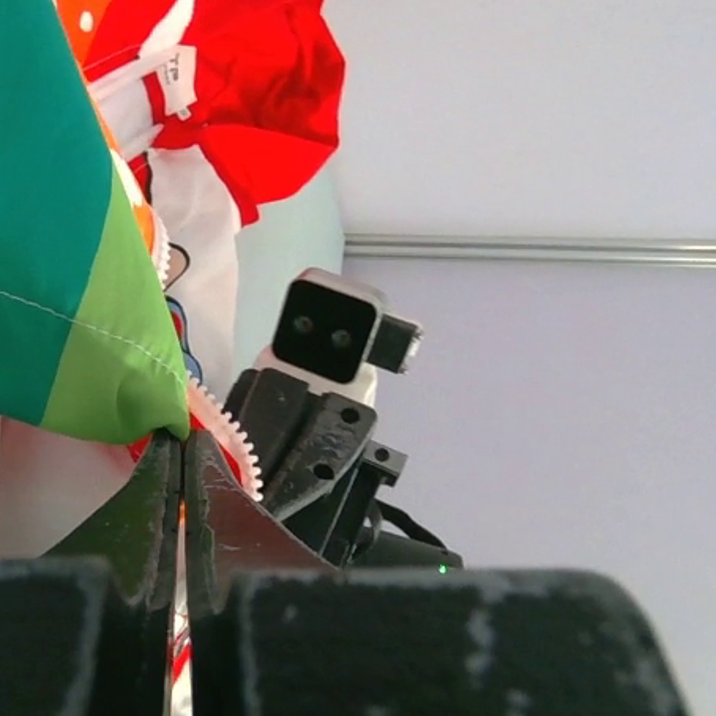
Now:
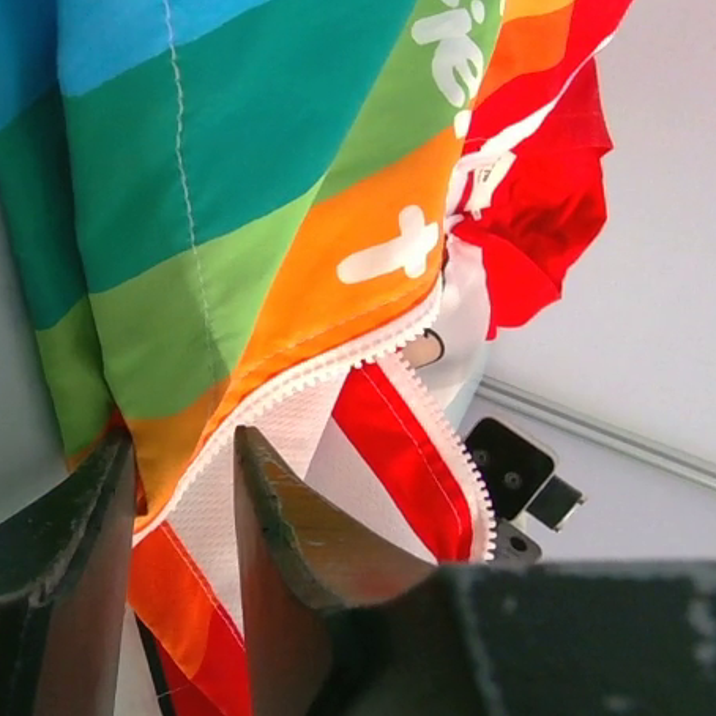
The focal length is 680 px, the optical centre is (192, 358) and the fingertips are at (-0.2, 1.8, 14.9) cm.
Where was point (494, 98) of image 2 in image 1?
[117, 4]
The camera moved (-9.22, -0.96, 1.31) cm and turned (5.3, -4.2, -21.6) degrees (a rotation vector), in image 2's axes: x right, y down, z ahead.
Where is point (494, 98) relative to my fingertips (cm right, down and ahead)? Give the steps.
In image 1: (117, 4)
Lens distortion: small
With the camera's turn undone = (117, 4) rotated by (-5.3, 4.2, 21.6) degrees = (286, 85)
Parallax in x = 286 - 494 = -208 px
Pixels from centre = 286 - 192 = 94 px
Depth = (focal length * move right - pixels from centre * move ahead) / parallax = (680 * (-9.22) - 94 * 1.31) / (-208) = (-6269.6 - 123.14) / (-208) = -6392.74 / (-208) = 30.7 cm
Right of the camera ≈ 13.8 cm
Down from the camera ≈ -11.8 cm
From the fingertips = (right, down, depth) - fingertips = (13.8, -11.8, 30.7) - (-0.2, 1.8, 14.9) = (14.0, -13.6, 15.8) cm
Would the fingertips close on that exact spot? no
